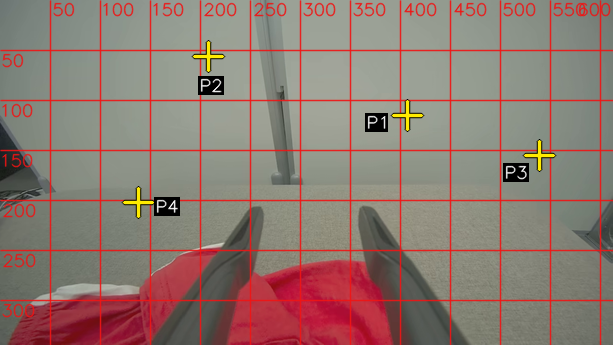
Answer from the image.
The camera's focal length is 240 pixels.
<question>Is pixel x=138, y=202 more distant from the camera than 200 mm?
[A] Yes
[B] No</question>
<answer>[A]</answer>
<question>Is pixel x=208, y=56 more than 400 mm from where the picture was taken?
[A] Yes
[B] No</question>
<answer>[A]</answer>
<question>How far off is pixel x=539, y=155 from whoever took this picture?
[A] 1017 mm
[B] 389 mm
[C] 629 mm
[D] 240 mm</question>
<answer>[C]</answer>
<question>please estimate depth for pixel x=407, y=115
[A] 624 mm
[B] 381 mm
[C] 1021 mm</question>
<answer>[A]</answer>
